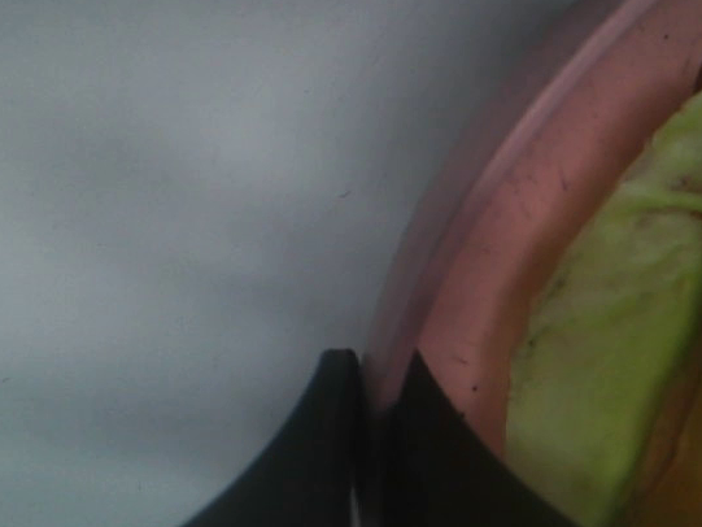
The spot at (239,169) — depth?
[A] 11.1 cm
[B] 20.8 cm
[B]
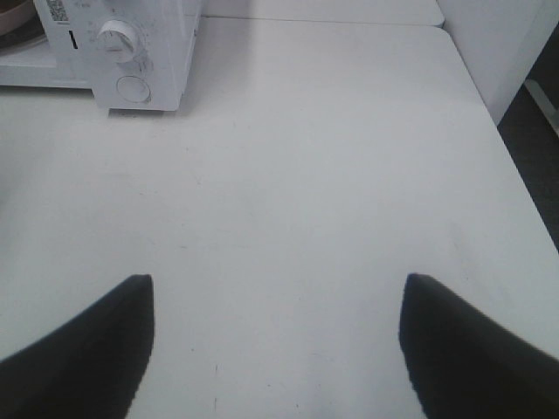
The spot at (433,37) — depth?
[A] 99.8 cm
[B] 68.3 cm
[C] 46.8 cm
[B]
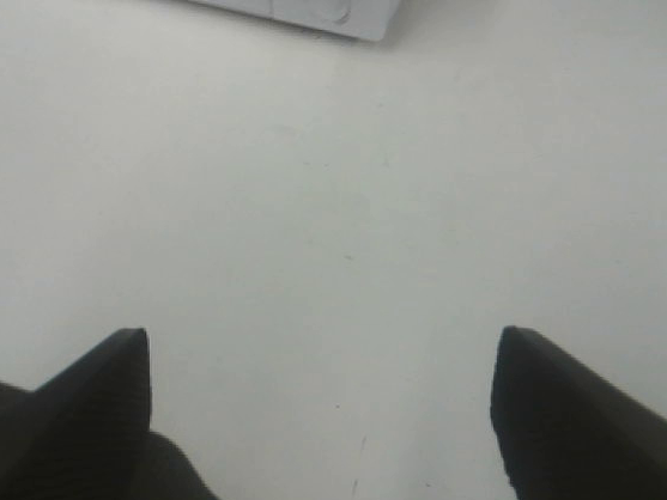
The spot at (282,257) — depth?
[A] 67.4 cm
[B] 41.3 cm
[B]
